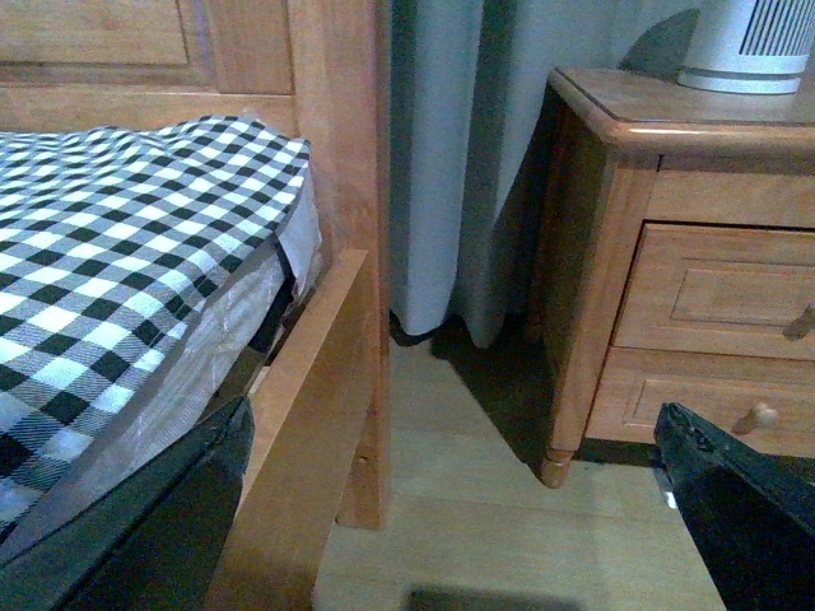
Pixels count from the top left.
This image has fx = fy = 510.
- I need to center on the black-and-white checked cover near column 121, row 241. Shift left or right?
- left
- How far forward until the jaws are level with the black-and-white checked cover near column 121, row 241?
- 14.0 cm
